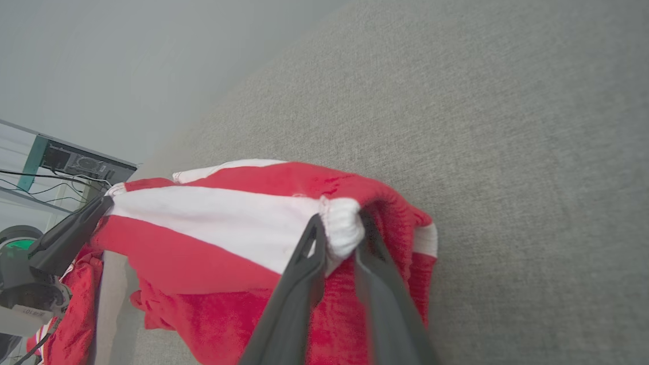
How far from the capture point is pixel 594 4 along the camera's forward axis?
11.9 centimetres

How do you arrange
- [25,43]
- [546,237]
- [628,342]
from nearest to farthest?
[628,342] → [546,237] → [25,43]

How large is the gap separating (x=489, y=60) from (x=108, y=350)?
0.460 m

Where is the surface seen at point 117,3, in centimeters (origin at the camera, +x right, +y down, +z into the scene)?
(-35.6, -30.8, 49.6)

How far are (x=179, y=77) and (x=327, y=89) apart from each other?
1.793 ft

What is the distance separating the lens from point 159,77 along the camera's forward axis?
635mm

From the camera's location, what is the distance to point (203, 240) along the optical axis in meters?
0.187

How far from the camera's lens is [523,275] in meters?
0.099

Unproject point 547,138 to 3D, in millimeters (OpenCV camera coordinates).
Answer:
(92, -18, 111)

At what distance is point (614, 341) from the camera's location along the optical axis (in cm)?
7.7

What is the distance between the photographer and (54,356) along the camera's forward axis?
1.141ft

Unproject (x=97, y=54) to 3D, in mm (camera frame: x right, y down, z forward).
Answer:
(-457, -258, 579)

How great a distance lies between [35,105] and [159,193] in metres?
0.733

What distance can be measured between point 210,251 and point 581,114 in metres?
0.202

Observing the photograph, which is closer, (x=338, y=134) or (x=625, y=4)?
(x=625, y=4)

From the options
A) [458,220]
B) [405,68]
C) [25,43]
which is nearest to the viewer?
[458,220]

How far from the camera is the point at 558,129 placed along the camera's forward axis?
0.361ft

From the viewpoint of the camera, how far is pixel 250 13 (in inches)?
20.28

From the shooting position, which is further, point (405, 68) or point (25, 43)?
point (25, 43)

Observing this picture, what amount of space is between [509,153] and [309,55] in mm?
203

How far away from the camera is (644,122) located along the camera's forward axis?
0.093 meters

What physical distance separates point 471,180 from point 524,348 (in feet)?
0.223

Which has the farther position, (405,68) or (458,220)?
(405,68)
